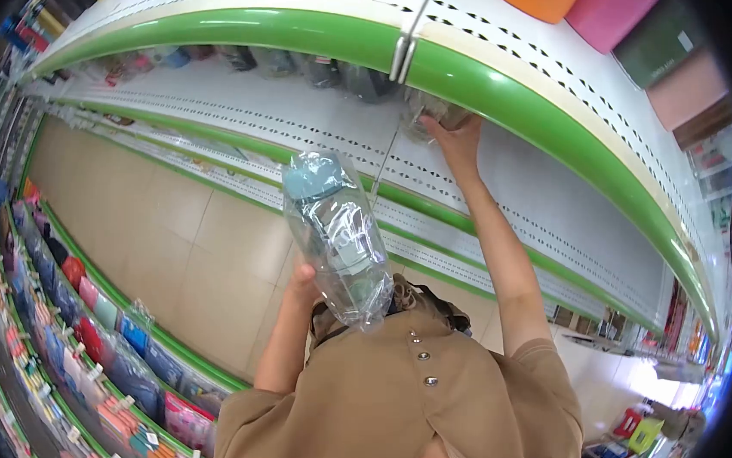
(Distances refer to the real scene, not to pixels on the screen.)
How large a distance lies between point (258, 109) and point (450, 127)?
0.355 meters

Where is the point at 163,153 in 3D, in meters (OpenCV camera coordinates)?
(-1.235, -0.479, 1.222)

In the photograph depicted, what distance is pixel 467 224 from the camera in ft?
1.451

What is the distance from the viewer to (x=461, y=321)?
0.509 m

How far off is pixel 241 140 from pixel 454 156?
382mm

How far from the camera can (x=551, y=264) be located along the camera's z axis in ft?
1.405

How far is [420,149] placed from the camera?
450 mm

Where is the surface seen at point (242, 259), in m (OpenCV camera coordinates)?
(-0.818, 0.202, 1.616)

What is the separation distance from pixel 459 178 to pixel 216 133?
47.3 centimetres

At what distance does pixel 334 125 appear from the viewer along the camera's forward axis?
1.475 ft

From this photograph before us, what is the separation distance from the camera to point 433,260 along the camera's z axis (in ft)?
3.943

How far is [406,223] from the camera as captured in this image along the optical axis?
0.834 meters

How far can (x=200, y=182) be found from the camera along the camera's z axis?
1.288 m

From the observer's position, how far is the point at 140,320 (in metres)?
1.102

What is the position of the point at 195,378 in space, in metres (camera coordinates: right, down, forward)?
(-0.917, 0.817, 1.045)
